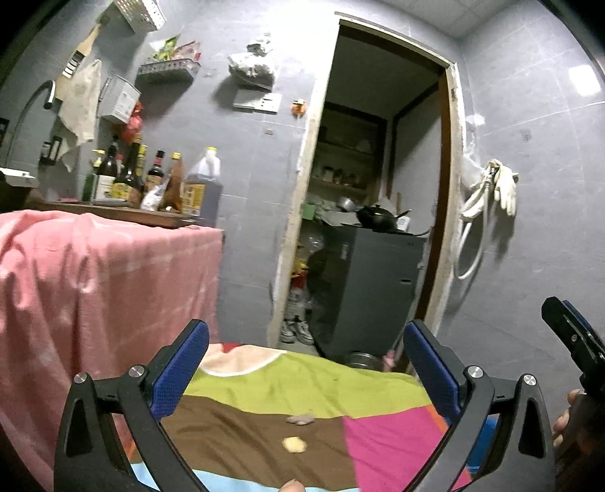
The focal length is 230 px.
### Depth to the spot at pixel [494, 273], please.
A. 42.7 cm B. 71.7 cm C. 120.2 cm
B

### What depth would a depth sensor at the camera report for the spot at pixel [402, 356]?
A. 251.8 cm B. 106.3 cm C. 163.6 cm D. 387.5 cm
B

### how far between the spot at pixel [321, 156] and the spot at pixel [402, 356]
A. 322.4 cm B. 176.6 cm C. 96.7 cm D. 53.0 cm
B

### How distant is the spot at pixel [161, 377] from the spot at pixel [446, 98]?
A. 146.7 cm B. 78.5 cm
A

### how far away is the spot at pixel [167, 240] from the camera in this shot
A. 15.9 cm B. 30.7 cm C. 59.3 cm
B

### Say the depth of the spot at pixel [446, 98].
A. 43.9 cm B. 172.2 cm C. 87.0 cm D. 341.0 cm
C

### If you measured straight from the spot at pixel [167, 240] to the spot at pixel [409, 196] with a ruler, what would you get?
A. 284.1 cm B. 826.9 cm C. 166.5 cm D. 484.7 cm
C

